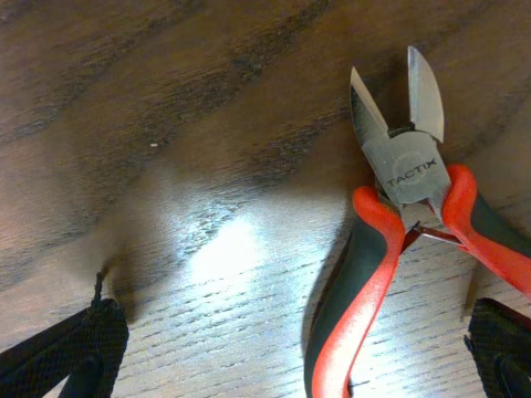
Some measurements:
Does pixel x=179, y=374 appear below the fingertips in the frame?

yes

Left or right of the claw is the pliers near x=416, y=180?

right

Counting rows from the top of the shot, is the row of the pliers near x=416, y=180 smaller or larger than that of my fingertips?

smaller

